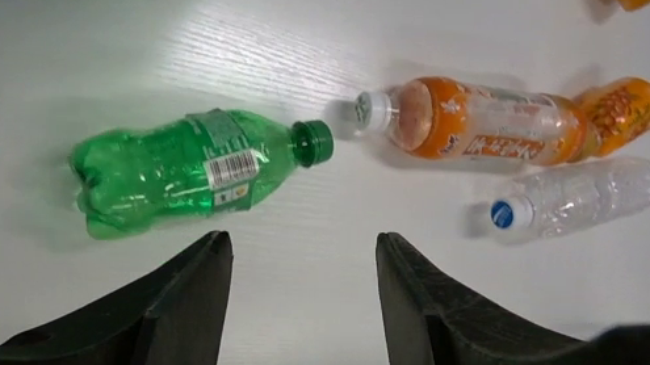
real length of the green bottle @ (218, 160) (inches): 6.0
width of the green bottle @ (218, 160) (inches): 2.3
